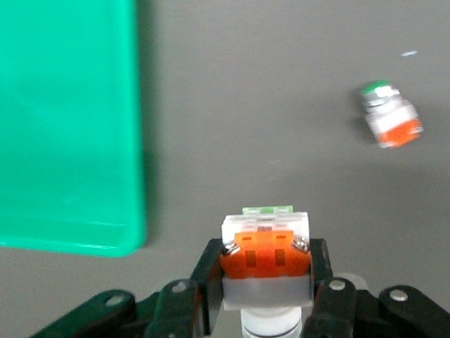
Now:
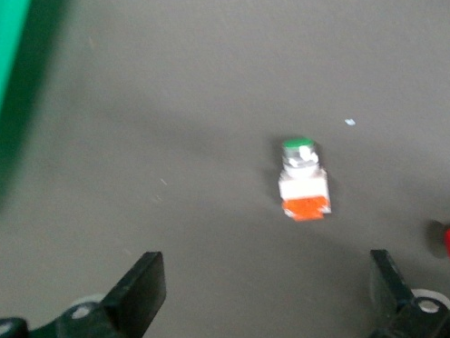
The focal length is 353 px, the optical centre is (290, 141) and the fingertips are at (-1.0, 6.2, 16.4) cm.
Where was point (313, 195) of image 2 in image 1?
[406, 120]
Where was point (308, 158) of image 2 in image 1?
[391, 93]
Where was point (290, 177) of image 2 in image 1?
[381, 114]
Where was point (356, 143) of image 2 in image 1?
[421, 68]
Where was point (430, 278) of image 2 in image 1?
out of view
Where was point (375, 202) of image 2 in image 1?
out of view
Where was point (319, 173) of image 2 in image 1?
[404, 102]
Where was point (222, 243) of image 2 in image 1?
[339, 192]
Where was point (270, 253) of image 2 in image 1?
[382, 185]
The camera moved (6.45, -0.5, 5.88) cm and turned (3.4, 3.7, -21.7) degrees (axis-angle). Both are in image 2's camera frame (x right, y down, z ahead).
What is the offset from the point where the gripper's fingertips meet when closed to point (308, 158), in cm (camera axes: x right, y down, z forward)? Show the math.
Same point in image 1: (391, 93)
Lens distortion: small
Corrected for the turn = (391, 93) rotated by (-3.4, -3.7, 21.7) degrees = (373, 150)
Parallax in x = 373 − 308 = 65 px
Pixels from centre = 373 − 290 = 83 px
Depth = (focal length × move right − pixels from centre × move ahead) ÷ parallax = (353 × 6.45 − 83 × 5.88) ÷ 65 = (2276.85 − 488.04) ÷ 65 = 1788.81 ÷ 65 = 27.5 cm
Right of the camera = (x − centre x) × depth ÷ focal length = (308 − 290) × 27.5 ÷ 353 = 1.4 cm
Down from the camera = (y − centre y) × depth ÷ focal length = (158 − 141) × 27.5 ÷ 353 = 1.3 cm
Offset = (right, down, depth) − fingertips = (1.4, 1.3, 27.5) − (-1.0, 6.2, 16.4) = (2.4, -4.9, 11.1) cm
Would the fingertips close on that exact spot? no
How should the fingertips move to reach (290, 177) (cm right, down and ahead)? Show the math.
Same point in image 1: (381, 114)
Lens distortion: small
Corrected for the turn = (381, 114) rotated by (-3.4, -3.7, 21.7) degrees = (357, 166)
Parallax in x = 357 − 290 = 67 px
Pixels from centre = 357 − 290 = 67 px
Depth = (focal length × move right − pixels from centre × move ahead) ÷ parallax = (353 × 6.45 − 67 × 5.88) ÷ 67 = (2276.85 − 393.96) ÷ 67 = 1882.89 ÷ 67 = 28.1 cm
Right of the camera = (x − centre x) × depth ÷ focal length = (290 − 290) × 28.1 ÷ 353 = 0.0 cm
Down from the camera = (y − centre y) × depth ÷ focal length = (177 − 141) × 28.1 ÷ 353 = 2.9 cm
Offset = (right, down, depth) − fingertips = (0.0, 2.9, 28.1) − (-1.0, 6.2, 16.4) = (1.0, -3.3, 11.7) cm
Would the fingertips close on that exact spot? no
